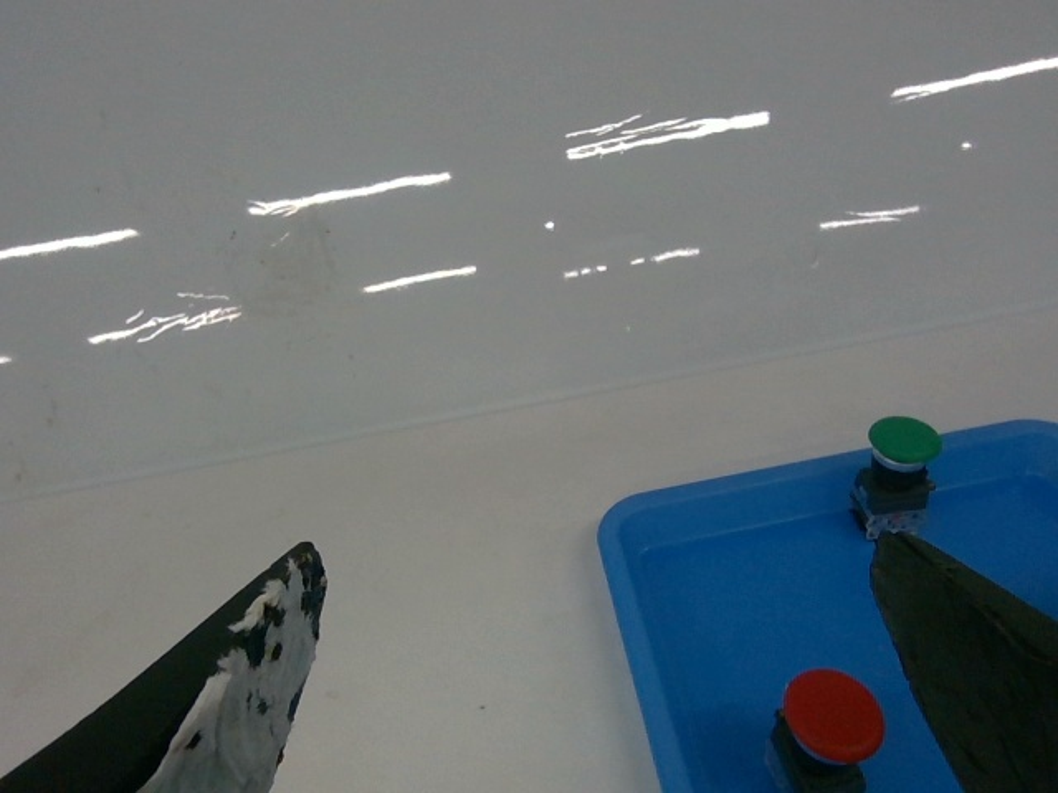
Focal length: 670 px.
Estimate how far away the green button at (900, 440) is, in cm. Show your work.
True span ≈ 3.8 cm
Opposite edges: (870, 440), (939, 440)
Span in the image = 939 - 870 = 69 px
Distance from the camera = focal length × true span / span in the image = 670 × 3.8 / 69 = 36.9 cm
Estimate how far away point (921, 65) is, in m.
0.563
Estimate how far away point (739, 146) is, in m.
0.569
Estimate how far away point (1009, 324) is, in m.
0.600
